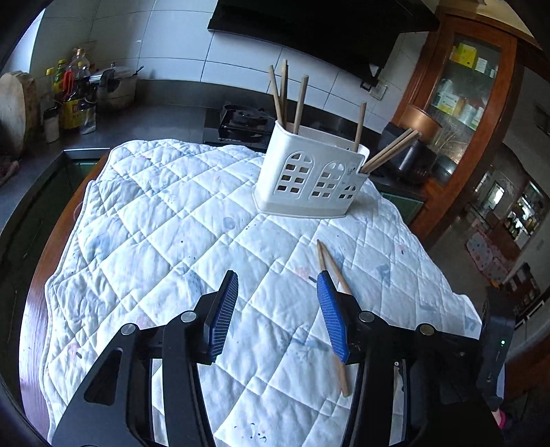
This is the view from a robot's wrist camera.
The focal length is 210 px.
**Point column 409, row 193 or point column 283, row 127: which one is farther away from the camera?**
point column 409, row 193

**From the camera, how far is point column 449, row 194? Roughly is fine.**
85 cm

**the camera and point column 254, row 91 more than 60 cm apart?**
yes

**Depth of point column 364, row 49 from the viewer? Roughly is fine.**
74 cm

**How much further from the lens than point column 182, row 98 is point column 372, row 137? Roughly is fine.**
42 cm

**In three-dimensional space, how far apart are point column 364, row 49 and point column 283, row 127? Roughly is fine.**
96 cm

